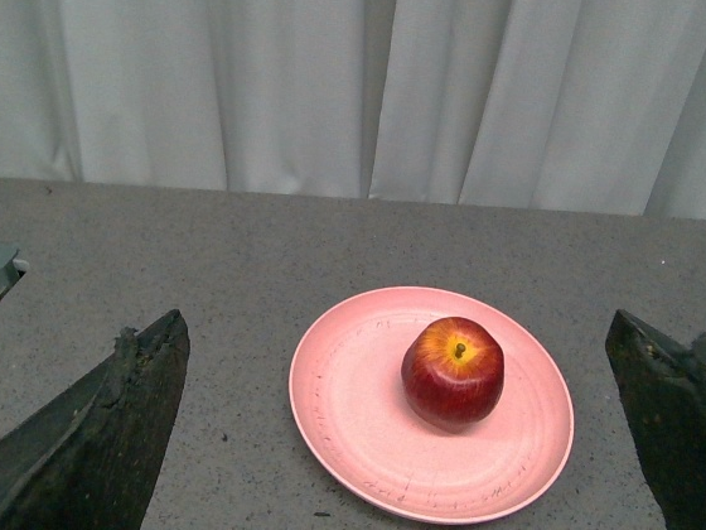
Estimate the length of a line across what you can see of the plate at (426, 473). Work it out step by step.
Actual size ≈ 22.2 cm
Endpoints: (301, 340), (561, 470)
Apparent size = √((561 − 301)² + (470 − 340)²) = 291 px
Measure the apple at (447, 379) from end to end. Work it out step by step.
Actual size ≈ 7.9 cm
Endpoints: (416, 411), (490, 337)
Apparent size = √((490 − 416)² + (411 − 337)²) = 105 px
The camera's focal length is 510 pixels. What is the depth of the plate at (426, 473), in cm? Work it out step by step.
Depth = focal length × actual size ÷ apparent size = 510 × 22.2 ÷ 291 = 38.9 cm
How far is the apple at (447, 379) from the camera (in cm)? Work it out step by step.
Depth = focal length × actual size ÷ apparent size = 510 × 7.9 ÷ 105 = 38.4 cm
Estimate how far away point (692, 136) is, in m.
0.667
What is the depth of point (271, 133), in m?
0.664
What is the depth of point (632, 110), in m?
0.632
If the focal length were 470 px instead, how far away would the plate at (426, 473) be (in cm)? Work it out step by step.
Depth = focal length × actual size ÷ apparent size = 470 × 22.2 ÷ 291 = 35.9 cm
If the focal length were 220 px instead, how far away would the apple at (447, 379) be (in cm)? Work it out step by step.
Depth = focal length × actual size ÷ apparent size = 220 × 7.9 ÷ 105 = 16.6 cm
